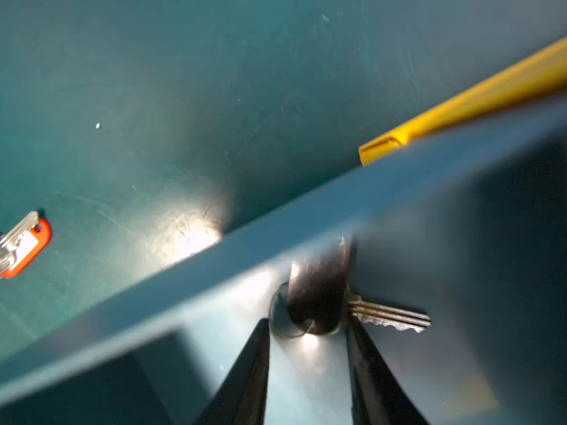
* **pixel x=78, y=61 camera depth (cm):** 16
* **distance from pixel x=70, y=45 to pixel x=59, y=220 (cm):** 11
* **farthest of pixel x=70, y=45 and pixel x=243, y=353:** pixel x=70, y=45
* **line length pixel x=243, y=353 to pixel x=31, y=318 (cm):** 20
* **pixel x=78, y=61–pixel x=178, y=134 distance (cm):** 8
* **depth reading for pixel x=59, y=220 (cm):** 18
